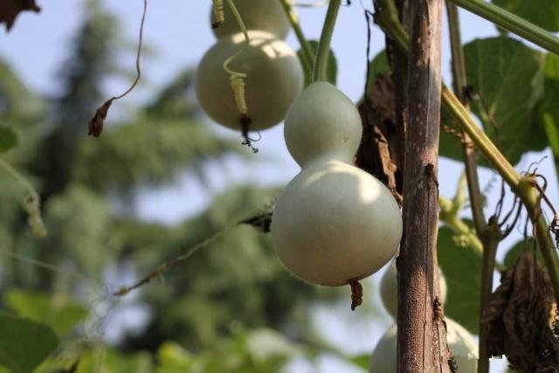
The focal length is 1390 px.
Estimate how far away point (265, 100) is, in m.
1.25
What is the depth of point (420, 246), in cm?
99.9
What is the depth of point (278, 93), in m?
1.25
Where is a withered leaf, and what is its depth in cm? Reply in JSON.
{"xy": [381, 135], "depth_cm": 112.7}
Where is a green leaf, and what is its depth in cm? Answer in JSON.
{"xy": [504, 95], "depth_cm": 148.4}
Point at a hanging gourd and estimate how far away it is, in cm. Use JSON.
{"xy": [332, 196], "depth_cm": 97.5}
